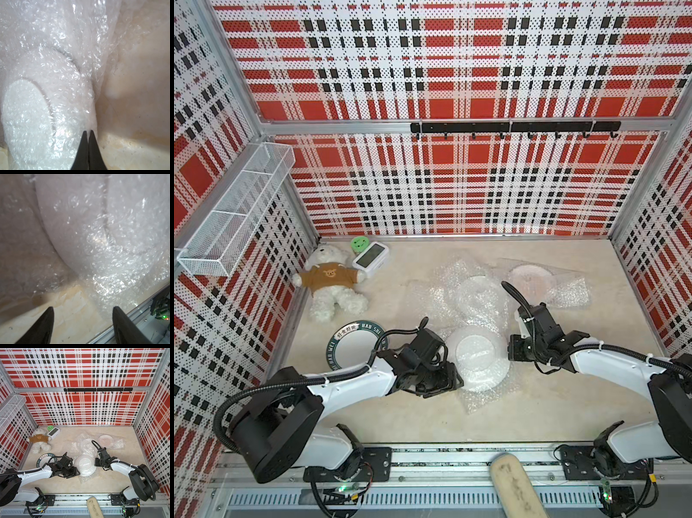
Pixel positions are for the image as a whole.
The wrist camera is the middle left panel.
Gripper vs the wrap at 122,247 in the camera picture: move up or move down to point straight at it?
Up
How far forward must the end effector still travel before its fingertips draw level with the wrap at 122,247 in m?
About 0.036m
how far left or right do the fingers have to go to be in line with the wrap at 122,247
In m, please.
0.043m right
